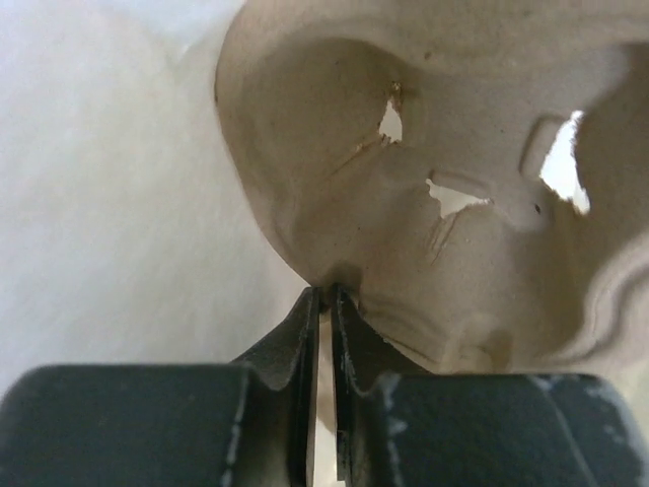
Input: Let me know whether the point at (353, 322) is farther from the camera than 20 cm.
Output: nope
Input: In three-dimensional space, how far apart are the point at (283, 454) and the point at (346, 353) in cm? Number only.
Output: 3.1
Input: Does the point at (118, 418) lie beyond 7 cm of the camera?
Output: nope
